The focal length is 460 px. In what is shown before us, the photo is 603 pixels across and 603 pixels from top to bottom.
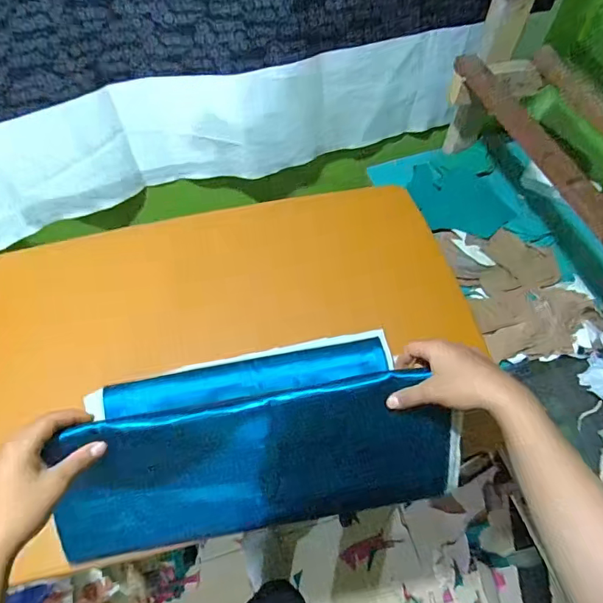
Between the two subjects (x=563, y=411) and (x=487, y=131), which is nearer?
(x=563, y=411)

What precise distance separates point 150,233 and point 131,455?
1.137ft

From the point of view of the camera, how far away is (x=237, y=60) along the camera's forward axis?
0.743 metres

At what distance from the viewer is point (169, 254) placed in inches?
26.97

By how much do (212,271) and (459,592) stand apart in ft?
3.385

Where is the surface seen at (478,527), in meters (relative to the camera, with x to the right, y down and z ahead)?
(0.458, 0.586, 1.195)

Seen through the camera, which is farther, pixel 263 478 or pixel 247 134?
pixel 247 134

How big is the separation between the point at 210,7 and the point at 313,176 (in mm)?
464

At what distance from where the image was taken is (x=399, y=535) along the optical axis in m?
1.209

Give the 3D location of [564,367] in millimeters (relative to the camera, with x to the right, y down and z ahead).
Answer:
(439, 110, 772)

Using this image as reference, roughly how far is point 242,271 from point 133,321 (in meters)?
0.172

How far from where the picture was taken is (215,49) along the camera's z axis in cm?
72.0

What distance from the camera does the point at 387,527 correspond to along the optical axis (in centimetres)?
121.4

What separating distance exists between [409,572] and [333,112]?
43.53 inches

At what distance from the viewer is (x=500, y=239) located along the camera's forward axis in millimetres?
882

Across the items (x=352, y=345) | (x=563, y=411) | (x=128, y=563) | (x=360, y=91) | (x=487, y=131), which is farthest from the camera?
(x=128, y=563)

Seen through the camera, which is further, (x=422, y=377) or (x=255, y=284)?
(x=255, y=284)

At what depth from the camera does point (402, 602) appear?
1128 millimetres

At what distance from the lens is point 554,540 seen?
364 mm

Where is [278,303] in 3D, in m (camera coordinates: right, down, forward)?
(-0.035, 0.002, 0.690)

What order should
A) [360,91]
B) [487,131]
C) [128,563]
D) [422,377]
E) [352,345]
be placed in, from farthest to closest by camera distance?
[128,563], [487,131], [360,91], [352,345], [422,377]

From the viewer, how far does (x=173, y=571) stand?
1.140 meters

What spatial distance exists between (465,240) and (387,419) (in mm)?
532
